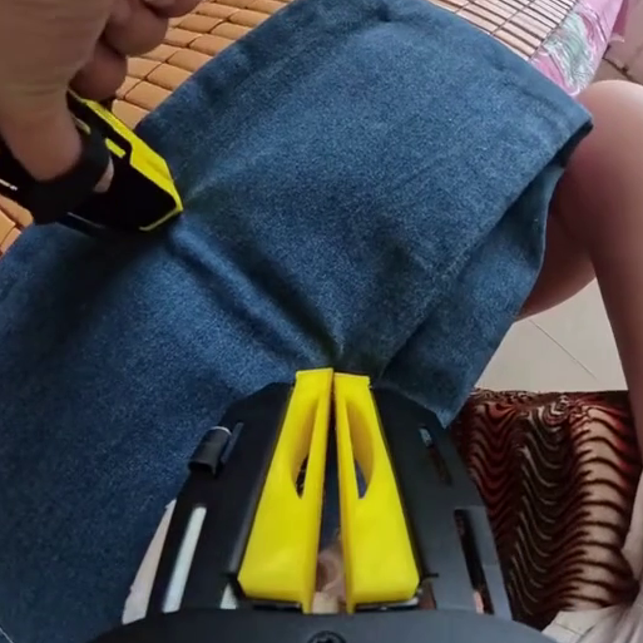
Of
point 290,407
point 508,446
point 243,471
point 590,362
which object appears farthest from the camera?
point 590,362

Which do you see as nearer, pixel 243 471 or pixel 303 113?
pixel 243 471

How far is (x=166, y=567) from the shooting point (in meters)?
0.056

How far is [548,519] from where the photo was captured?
20.5cm

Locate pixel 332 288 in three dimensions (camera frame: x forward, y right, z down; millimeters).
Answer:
(175, 6, -16)

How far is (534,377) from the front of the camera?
2.434ft

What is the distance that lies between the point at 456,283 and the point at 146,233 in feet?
0.577

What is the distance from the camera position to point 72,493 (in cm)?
14.4

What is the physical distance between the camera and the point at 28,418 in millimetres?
152

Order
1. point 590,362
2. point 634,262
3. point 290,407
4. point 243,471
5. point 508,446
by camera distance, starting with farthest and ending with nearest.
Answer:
point 590,362, point 508,446, point 634,262, point 290,407, point 243,471

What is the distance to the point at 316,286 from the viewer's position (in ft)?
0.572

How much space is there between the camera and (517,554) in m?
0.227

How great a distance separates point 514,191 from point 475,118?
2.36 inches

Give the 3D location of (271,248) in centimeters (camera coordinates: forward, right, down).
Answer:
(18.0, -2.6, -3.8)

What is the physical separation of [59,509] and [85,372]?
0.076 metres

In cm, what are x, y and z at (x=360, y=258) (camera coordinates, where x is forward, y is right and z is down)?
(18.0, 2.0, -3.2)

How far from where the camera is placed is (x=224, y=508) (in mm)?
69

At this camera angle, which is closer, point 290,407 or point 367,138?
point 290,407

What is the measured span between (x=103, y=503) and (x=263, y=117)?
240 mm

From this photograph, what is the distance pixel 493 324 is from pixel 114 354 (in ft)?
0.672

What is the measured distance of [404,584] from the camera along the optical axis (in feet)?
0.174

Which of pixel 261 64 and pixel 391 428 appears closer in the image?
pixel 391 428

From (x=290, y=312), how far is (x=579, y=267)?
35.8 centimetres
